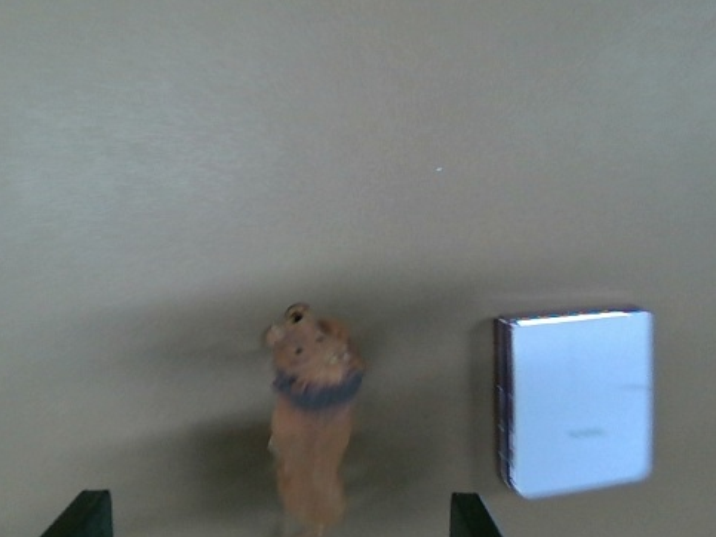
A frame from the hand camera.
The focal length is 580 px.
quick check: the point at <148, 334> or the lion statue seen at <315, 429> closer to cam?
the lion statue seen at <315, 429>
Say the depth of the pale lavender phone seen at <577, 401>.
0.270 metres
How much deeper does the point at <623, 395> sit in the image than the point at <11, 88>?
0.050 metres
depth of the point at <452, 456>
0.278 metres
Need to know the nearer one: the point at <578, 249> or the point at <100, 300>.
the point at <100, 300>
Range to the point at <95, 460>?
0.241 metres
